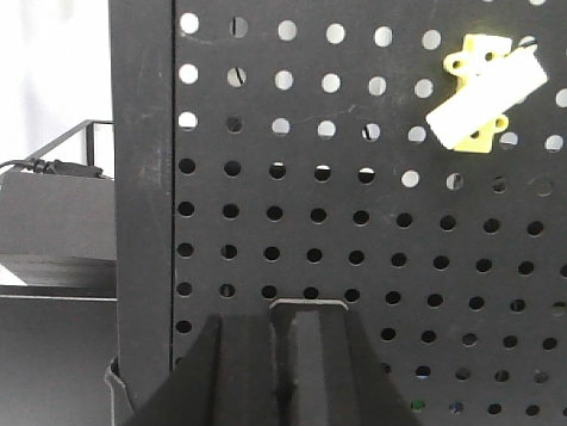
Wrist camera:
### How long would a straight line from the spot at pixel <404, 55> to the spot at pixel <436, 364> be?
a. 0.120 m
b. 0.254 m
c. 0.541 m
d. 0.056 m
a

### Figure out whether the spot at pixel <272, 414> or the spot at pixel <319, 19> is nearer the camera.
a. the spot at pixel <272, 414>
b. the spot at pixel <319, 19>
a

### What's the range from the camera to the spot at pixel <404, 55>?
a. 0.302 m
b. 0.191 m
b

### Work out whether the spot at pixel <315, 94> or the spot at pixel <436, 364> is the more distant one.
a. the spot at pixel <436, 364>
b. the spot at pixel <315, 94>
a

